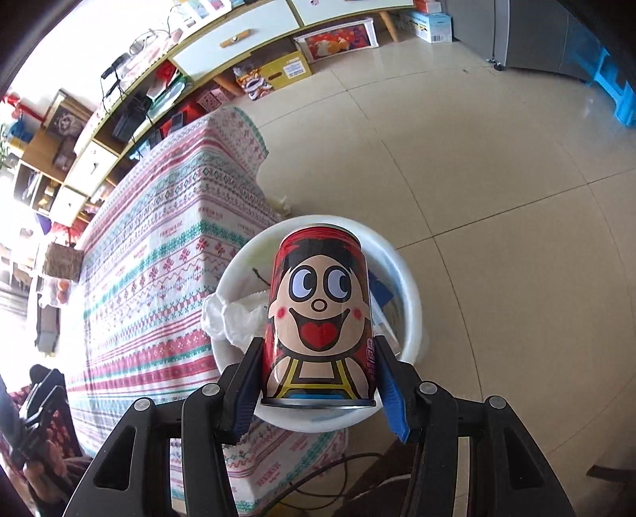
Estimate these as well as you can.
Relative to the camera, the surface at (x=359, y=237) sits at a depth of 23 cm.
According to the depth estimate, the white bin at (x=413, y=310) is 19 cm from the camera.
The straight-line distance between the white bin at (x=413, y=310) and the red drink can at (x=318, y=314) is 13 cm.
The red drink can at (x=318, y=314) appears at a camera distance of 9 cm.
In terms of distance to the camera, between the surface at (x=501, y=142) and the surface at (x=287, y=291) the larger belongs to the surface at (x=501, y=142).
